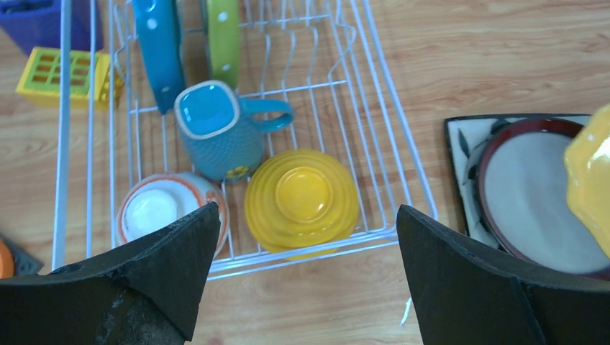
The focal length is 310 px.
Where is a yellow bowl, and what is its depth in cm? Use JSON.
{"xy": [301, 195], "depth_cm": 29.8}
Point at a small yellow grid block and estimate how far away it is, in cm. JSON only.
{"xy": [39, 82], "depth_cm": 36.5}
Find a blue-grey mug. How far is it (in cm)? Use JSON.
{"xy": [223, 132], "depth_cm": 25.4}
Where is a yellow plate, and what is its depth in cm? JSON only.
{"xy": [588, 151], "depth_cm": 29.3}
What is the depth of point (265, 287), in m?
0.343
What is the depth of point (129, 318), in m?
0.074
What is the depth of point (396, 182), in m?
0.388
